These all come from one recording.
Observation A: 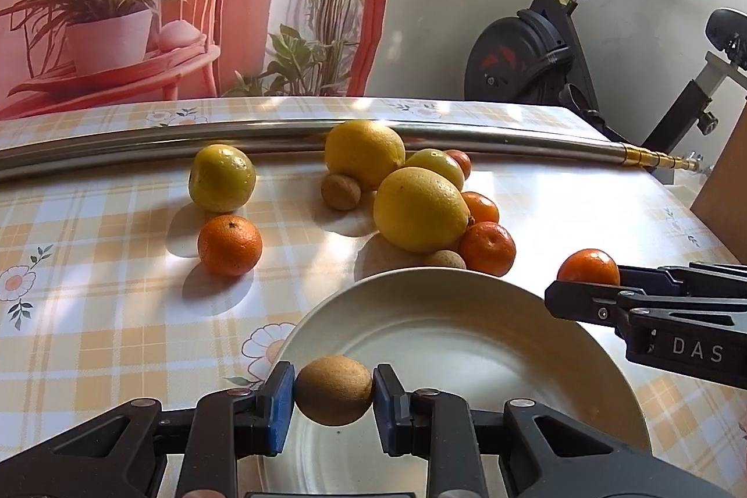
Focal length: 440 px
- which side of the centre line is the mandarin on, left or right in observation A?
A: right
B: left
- B
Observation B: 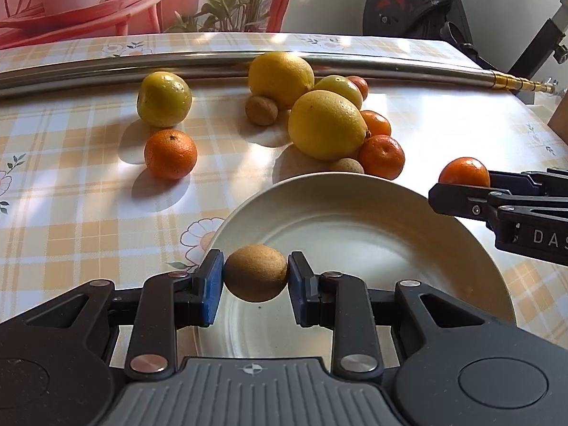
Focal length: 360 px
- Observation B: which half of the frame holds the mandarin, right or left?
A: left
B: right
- A
